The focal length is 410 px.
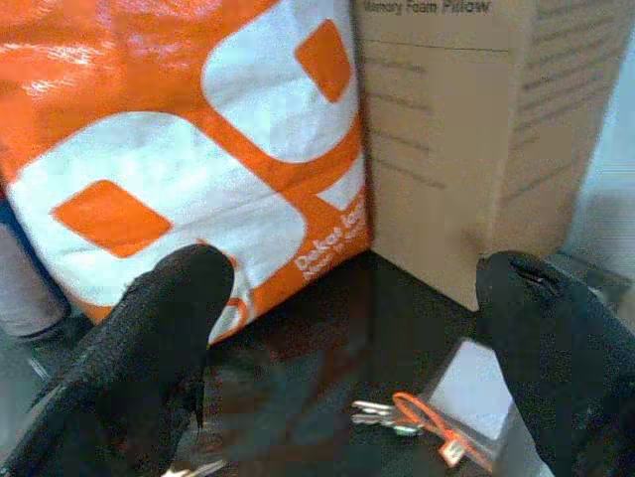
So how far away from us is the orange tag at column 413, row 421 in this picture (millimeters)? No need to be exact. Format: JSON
{"value_mm": 300}

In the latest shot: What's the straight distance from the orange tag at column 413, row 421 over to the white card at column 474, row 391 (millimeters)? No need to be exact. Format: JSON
{"value_mm": 58}

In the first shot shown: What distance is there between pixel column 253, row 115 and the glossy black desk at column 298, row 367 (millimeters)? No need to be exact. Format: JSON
{"value_mm": 219}

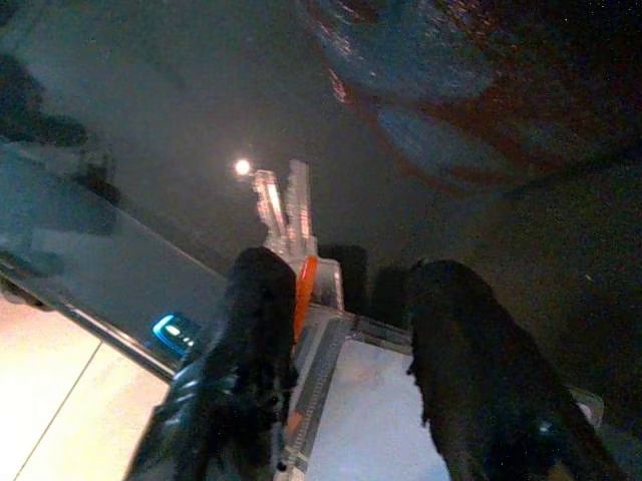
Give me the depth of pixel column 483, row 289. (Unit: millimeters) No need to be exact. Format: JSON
{"value_mm": 79}

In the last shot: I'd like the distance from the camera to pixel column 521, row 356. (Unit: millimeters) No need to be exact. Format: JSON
{"value_mm": 65}

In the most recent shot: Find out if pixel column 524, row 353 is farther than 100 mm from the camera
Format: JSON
{"value": false}

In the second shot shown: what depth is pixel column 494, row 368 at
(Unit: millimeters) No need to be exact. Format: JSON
{"value_mm": 65}

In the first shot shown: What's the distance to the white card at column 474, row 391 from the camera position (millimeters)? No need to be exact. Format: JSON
{"value_mm": 318}

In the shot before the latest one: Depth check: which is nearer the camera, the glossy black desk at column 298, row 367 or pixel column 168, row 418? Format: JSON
{"value": "pixel column 168, row 418"}

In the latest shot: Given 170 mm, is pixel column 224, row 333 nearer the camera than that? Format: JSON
{"value": true}

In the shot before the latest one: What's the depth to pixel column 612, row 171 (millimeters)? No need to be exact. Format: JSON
{"value_mm": 398}

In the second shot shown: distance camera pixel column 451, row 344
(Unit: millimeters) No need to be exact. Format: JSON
{"value_mm": 72}

